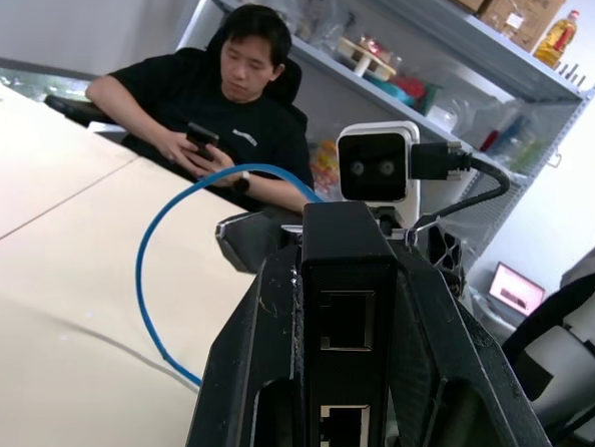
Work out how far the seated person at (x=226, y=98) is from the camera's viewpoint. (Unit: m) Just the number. 1.100
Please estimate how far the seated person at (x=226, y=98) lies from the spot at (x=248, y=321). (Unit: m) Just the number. 1.109
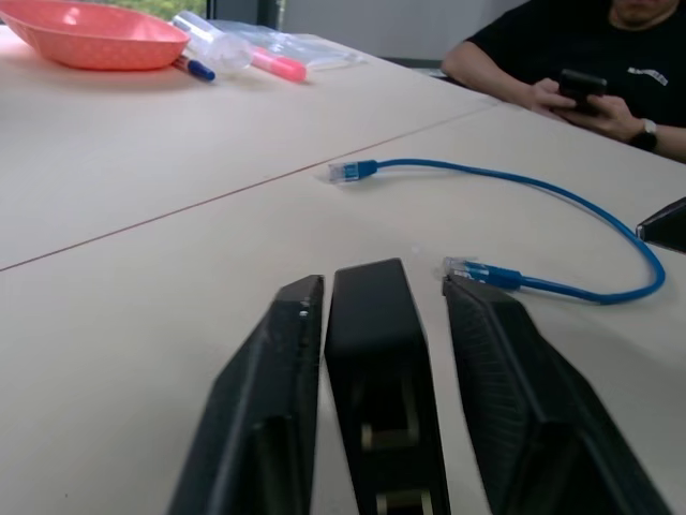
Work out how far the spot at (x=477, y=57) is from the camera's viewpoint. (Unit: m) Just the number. 0.920
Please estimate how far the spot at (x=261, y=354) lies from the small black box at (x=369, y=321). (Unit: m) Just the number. 0.022
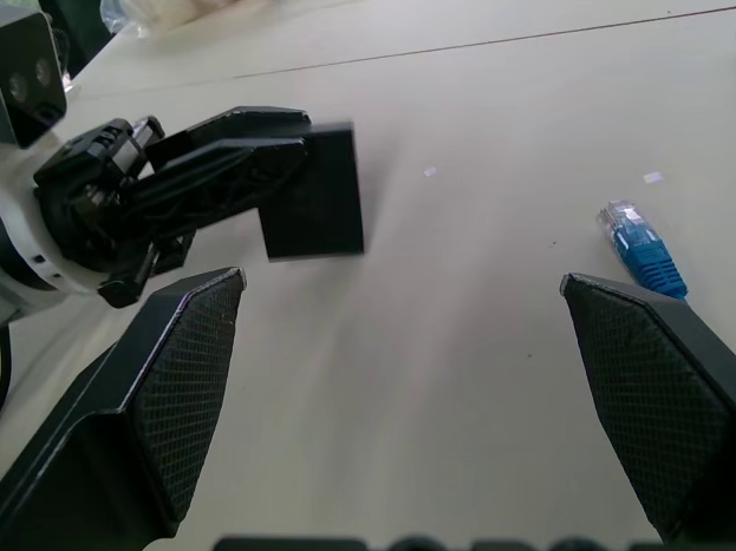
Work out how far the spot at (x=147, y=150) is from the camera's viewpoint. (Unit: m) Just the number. 0.199
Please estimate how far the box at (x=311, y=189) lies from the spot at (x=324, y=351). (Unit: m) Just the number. 0.070
